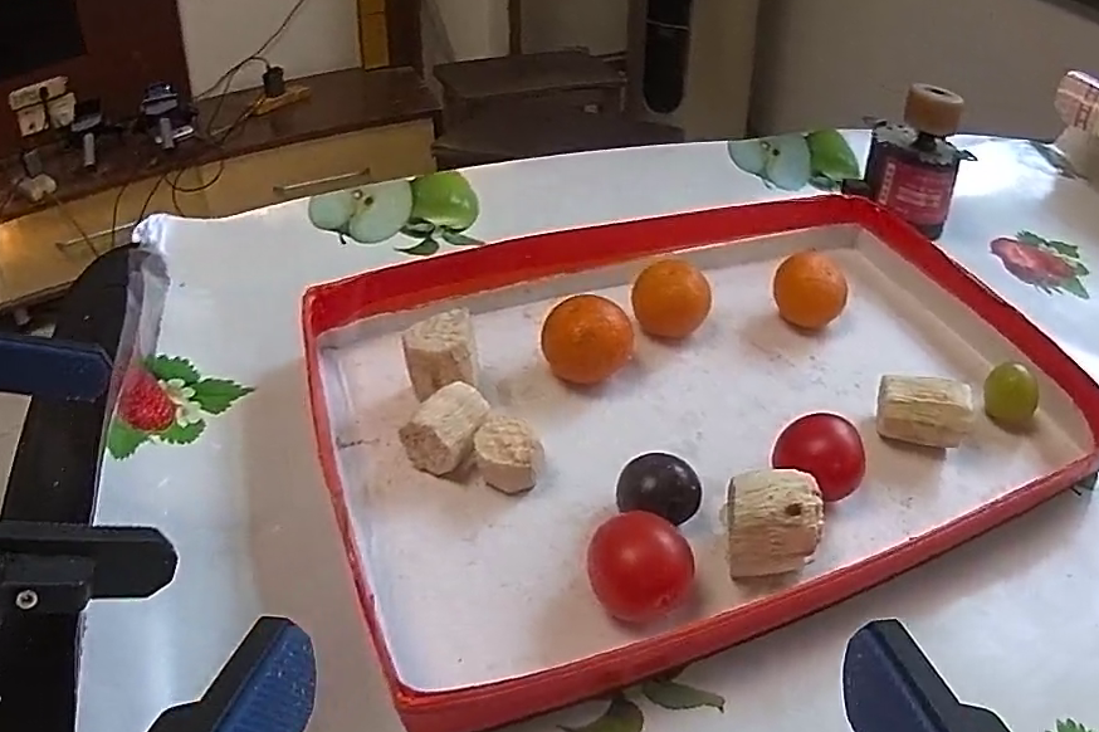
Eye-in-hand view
Q1. To approach the beige chunk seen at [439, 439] from the side away from the green fruit seen at [1011, 394], do I come in from the left or right, in the camera view?
(A) right (B) left
A1. (B)

Q2. Listing them left to right as the camera sees them, which should I name first, the beige chunk or the red tomato seen at [641, 564]?
(A) the red tomato (B) the beige chunk
A2. (B)

Q3. Compared with the beige chunk, does the red tomato seen at [641, 564] have more room between it and the photo's top edge?
(A) yes (B) no
A3. (A)

Q4. Would a robot be mistaken if it reported that the red tomato seen at [641, 564] appears right of the green fruit seen at [1011, 394] in the camera image?
(A) no (B) yes
A4. (B)

Q5. If this photo were turned upside down, which would then appear lower in it: the beige chunk or the red tomato seen at [641, 564]?
(A) the beige chunk (B) the red tomato
A5. (A)

